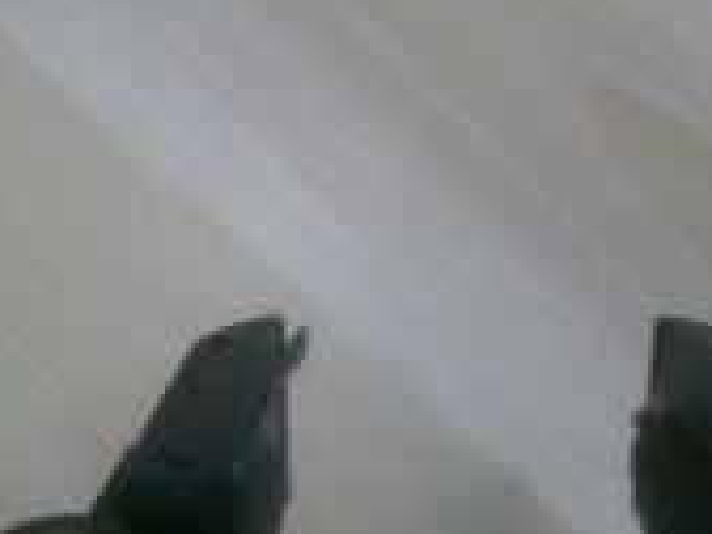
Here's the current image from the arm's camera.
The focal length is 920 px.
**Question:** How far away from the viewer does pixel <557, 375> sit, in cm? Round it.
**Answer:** I'd say 15 cm.

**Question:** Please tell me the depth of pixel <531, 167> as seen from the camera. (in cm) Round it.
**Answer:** 16 cm, roughly.

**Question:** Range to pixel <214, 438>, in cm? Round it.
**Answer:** Depth: 8 cm.

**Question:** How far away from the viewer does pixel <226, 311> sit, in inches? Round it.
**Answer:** The depth is 6 in.

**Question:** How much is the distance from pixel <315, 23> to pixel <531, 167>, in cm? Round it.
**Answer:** Just about 5 cm.

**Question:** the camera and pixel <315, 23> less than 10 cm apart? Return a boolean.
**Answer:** False

